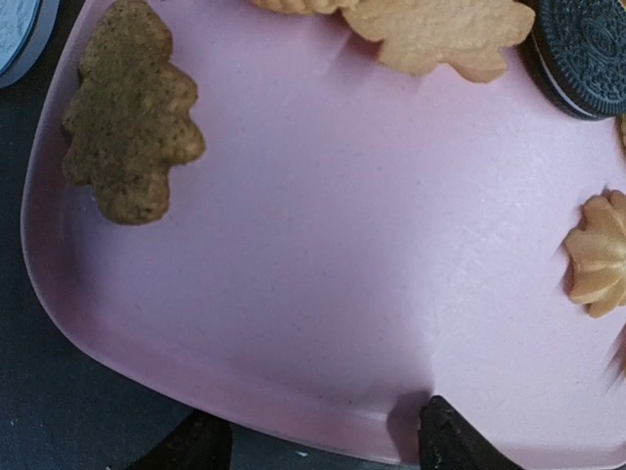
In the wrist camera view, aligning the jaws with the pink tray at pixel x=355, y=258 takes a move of 1 centimeter right and 5 centimeters up.
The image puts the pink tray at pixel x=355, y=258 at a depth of 8 centimeters.
